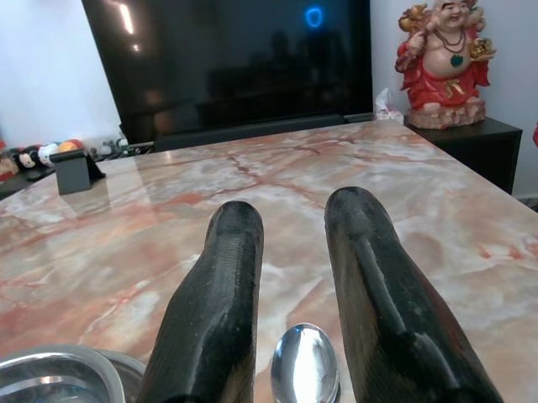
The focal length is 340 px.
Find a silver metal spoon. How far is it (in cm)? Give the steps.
Position in the image: (304, 363)
Edge pixels: (271, 362), (337, 362)
Size in pixels = 337 - 271 = 66 px
True size: about 3.9 cm
Distance from the camera = focal length * true size / size in pixels = 340 * 3.9 / 66 = 20.1 cm
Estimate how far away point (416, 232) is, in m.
0.33
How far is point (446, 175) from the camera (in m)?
0.44
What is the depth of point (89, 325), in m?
0.28
